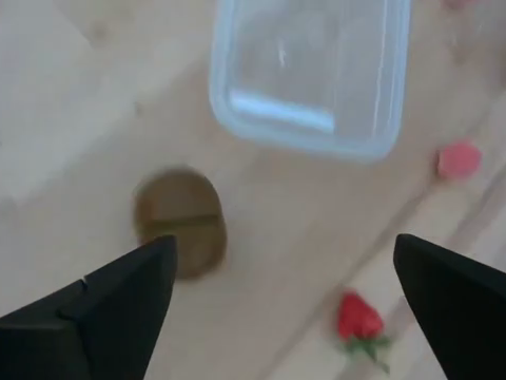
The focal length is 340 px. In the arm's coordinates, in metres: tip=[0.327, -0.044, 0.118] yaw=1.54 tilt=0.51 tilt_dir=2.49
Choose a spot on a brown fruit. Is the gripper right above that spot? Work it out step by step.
Brown fruit: pixel (179, 221)
Where the gripper would land: (227, 235)
Offset right in the image ≈ -0.027 m
Offset up in the image ≈ 0.009 m
Image right, in the arm's axes = (cos(yaw), sin(yaw)) = (cos(1.54), sin(1.54)) = (0.031, 1.000)
Image up, in the arm's axes = (-sin(yaw), cos(yaw)) = (-1.000, 0.031)
Move = offset right × image right + offset up × image up = -0.027 × (0.031, 1.000) + 0.009 × (-1.000, 0.031) = (-0.010, -0.027) m
New position = tip + move = (0.327, -0.044) + (-0.010, -0.027) = (0.317, -0.071) m
Length of the move = √((-0.010)² + (-0.027)²) = 0.029 m
Lined up (within 0.02 m)? 0.029 ≥ 0.02, so no
